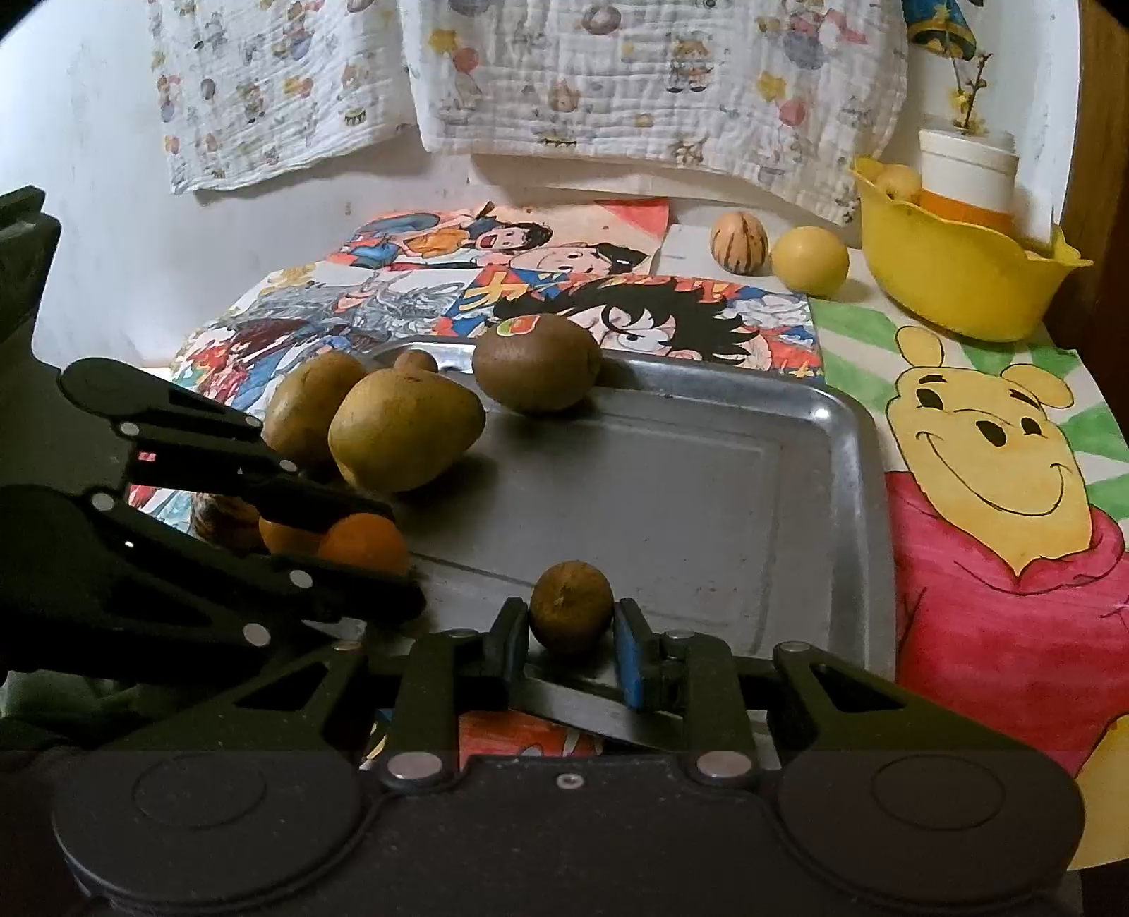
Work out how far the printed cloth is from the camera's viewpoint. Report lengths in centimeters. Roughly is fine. 38
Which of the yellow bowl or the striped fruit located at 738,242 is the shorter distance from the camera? yellow bowl
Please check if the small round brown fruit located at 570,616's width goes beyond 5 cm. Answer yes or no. no
